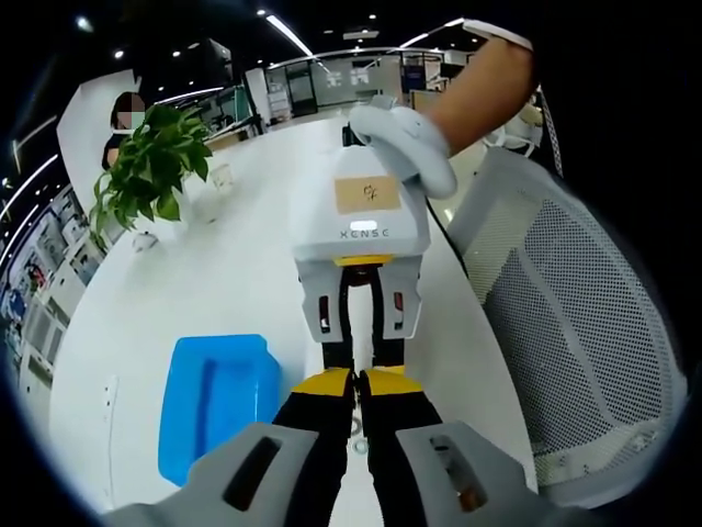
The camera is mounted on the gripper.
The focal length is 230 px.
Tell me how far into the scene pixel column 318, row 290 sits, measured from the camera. roughly 15.6 cm
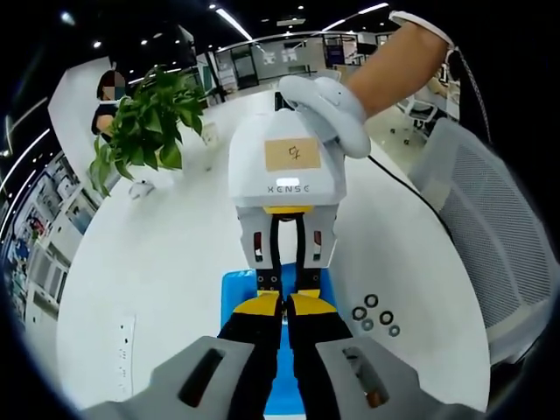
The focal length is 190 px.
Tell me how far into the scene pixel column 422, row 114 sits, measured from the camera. roughly 141.8 cm
